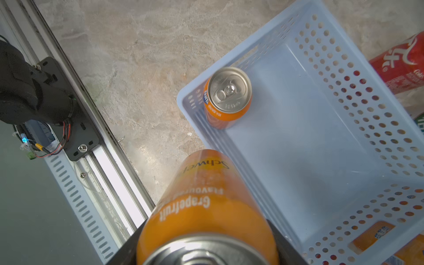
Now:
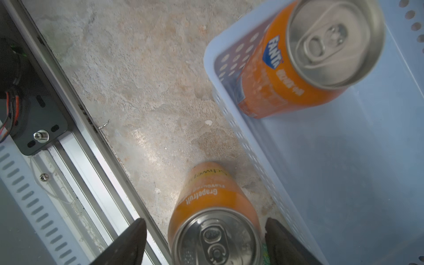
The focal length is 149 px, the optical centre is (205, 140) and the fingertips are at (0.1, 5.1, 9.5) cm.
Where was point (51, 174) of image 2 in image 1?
[87, 173]
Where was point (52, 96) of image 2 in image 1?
[89, 123]
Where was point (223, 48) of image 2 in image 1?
[186, 94]
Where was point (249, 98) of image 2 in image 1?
[209, 118]
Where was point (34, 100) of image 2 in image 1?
[79, 126]
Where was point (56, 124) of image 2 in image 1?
[91, 140]
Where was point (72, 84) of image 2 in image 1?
[101, 115]
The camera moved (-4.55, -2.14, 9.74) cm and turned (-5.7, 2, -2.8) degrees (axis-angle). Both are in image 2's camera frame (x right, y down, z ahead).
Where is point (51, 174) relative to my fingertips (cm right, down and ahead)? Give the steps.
Same point in image 1: (87, 173)
Lens distortion: small
With the camera's turn undone = (87, 173) rotated by (5.7, -2, 2.8) degrees = (79, 152)
Parallax in x = 79 - 51 = 28 px
Pixels from centre = 79 - 205 = -126 px
Depth = (focal length × move right - pixels from centre × move ahead) / parallax = (149 × (-4.55) - (-126) × 9.74) / 28 = (-677.95 - (-1227.24)) / 28 = 549.29 / 28 = 19.6 cm
Right of the camera ≈ -20.3 cm
Down from the camera ≈ 4.1 cm
Offset = (right, down, depth) - fingertips = (-20.3, 4.1, 19.6) - (0.1, 5.1, 9.5) = (-20.4, -1.0, 10.1) cm
Between the fingers? no
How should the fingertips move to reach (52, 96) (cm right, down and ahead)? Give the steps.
Same point in image 1: (89, 123)
Lens distortion: small, but non-square pixels can throw off triangulation
Depth ≈ 18.8 cm
Right of the camera ≈ -19.4 cm
Down from the camera ≈ -5.2 cm
Offset = (right, down, depth) - fingertips = (-19.4, -5.2, 18.8) - (0.1, 5.1, 9.5) = (-19.5, -10.3, 9.3) cm
Between the fingers? no
